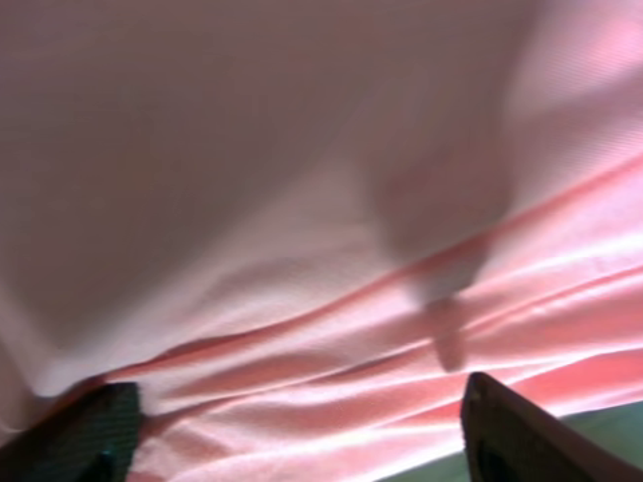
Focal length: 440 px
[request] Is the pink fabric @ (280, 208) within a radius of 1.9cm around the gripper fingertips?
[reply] No.
